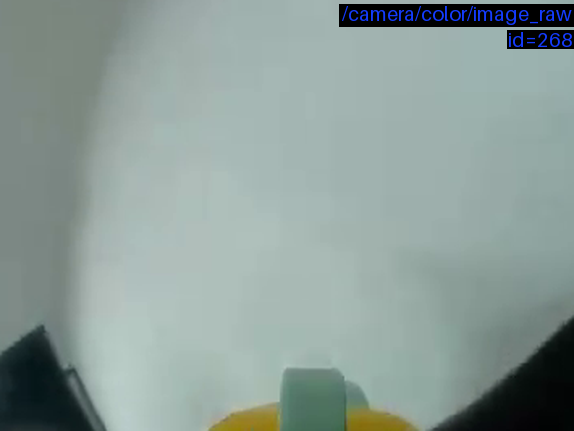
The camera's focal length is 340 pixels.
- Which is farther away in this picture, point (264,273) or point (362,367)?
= point (264,273)
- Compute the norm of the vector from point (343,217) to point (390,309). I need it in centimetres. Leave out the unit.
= 18.7
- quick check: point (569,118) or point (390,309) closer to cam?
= point (569,118)
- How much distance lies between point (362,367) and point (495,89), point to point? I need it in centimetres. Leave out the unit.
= 56.0
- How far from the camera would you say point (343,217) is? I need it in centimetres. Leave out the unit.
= 61.1
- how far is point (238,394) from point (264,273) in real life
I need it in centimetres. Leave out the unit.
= 39.8
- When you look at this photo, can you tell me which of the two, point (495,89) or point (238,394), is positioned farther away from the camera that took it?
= point (238,394)
